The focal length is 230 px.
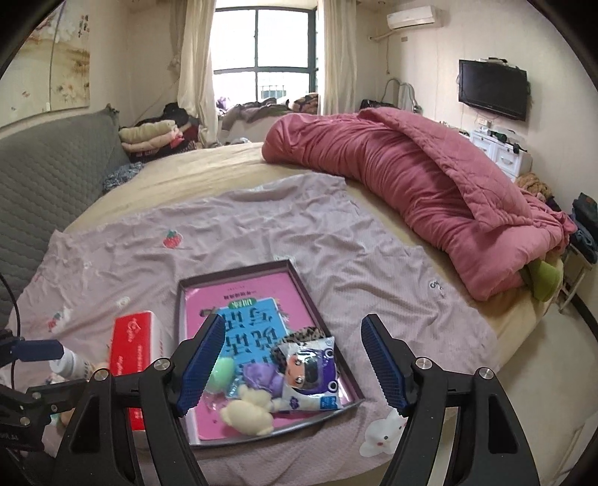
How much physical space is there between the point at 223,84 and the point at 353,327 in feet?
12.173

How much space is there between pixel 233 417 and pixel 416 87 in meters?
3.320

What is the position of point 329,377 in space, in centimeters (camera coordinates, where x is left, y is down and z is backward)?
(-4.2, 14.7, -25.0)

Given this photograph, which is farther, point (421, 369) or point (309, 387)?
point (309, 387)

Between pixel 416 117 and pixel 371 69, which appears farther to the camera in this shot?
pixel 371 69

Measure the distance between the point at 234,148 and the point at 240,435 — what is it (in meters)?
1.685

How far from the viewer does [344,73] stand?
234.3 centimetres

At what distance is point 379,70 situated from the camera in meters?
2.378

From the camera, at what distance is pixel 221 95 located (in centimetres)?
271.4

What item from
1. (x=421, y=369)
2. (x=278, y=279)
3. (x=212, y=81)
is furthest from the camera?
(x=212, y=81)

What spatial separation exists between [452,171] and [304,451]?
1.979ft

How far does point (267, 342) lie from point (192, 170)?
1143mm

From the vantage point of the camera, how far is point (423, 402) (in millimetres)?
53

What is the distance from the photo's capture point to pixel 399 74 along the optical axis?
7.196 feet

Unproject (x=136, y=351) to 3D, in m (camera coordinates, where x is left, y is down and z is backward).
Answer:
(0.199, 0.120, -0.221)

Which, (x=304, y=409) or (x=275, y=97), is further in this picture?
(x=275, y=97)

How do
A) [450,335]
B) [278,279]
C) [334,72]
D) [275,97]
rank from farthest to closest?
1. [275,97]
2. [334,72]
3. [278,279]
4. [450,335]

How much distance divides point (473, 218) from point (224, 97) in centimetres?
339.4

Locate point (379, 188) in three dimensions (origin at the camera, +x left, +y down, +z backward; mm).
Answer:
(-281, -225, -715)

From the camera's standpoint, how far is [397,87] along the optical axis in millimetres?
2545

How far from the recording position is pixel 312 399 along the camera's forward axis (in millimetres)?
232

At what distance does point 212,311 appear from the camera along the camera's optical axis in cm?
38.0

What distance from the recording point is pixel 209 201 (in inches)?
28.78
